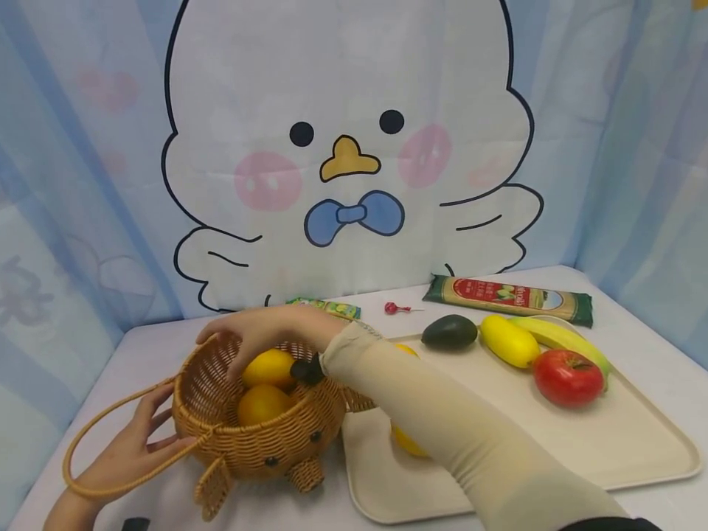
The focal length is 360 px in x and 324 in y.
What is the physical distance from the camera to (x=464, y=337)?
2.039ft

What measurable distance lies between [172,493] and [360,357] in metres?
0.358

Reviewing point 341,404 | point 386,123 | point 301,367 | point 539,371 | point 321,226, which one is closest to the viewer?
point 301,367

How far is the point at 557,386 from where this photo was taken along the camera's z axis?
497 mm

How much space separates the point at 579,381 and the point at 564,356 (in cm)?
4.0

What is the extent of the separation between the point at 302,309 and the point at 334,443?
0.878 ft

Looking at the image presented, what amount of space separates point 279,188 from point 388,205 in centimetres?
21.2

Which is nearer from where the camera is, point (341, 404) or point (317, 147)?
point (341, 404)

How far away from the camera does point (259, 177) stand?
0.603 metres

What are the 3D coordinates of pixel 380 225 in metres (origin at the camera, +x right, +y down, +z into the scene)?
(0.051, -0.089, 0.718)

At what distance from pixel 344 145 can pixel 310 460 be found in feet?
1.761

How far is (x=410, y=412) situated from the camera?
1.038 feet

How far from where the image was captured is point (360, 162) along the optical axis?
647 millimetres

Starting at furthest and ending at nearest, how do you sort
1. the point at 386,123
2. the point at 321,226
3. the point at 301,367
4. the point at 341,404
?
the point at 321,226
the point at 386,123
the point at 341,404
the point at 301,367

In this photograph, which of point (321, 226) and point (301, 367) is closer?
point (301, 367)

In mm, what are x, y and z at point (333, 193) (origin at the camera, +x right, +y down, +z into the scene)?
(-39, -149, 666)

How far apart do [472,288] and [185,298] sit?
0.598 meters

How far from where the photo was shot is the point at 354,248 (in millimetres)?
746

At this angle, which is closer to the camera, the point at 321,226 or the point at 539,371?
the point at 539,371

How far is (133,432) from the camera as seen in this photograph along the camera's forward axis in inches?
15.29

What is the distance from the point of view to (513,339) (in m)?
0.588

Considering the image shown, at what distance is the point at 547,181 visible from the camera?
702 millimetres

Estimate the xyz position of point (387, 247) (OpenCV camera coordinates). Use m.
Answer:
(0.070, -0.042, 0.752)
